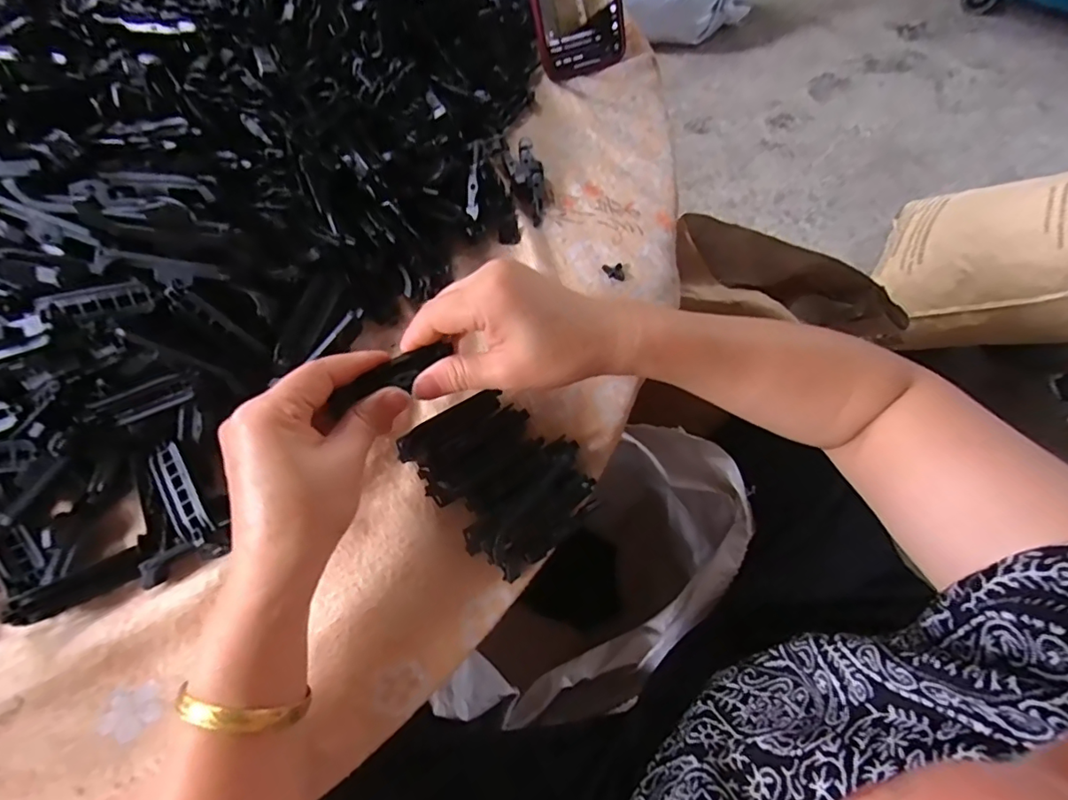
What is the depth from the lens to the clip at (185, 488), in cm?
29.2
